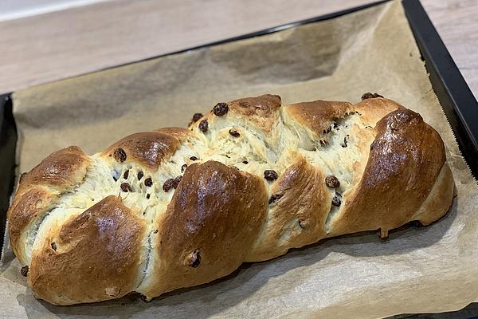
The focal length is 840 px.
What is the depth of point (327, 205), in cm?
66.3
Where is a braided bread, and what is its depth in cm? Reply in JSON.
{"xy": [221, 195], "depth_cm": 64.0}
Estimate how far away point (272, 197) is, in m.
0.656
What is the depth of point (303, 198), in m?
0.656
